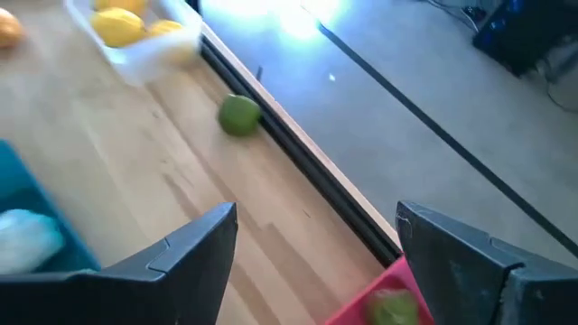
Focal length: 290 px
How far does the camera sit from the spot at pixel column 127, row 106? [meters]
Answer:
0.372 meters.
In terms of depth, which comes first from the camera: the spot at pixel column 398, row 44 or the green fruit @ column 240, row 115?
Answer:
The green fruit @ column 240, row 115.
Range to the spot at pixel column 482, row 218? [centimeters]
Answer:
144.3 centimeters.
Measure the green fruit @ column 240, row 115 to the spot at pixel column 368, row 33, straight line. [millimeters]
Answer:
2061 millimeters.
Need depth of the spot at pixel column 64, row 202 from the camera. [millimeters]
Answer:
296 millimeters.
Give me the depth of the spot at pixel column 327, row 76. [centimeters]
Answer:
179.8 centimeters.
